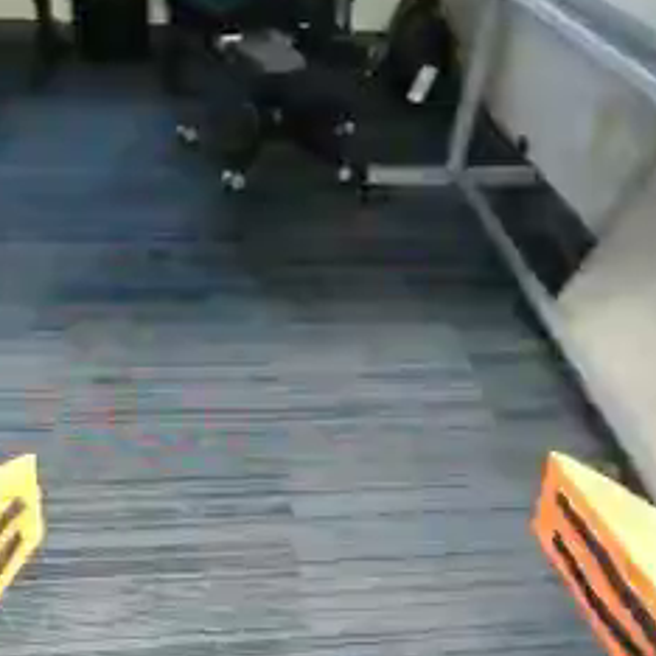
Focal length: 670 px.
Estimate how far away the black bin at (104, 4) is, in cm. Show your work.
True size ≈ 29.9 cm
Opposite edges: (74, 4), (147, 4)
Size in pixels = 147 - 74 = 73 px
Depth = focal length * true size / size in pixels = 670 * 29.9 / 73 = 274.4 cm
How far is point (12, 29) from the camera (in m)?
3.020
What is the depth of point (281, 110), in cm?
227.9
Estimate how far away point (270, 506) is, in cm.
120.9
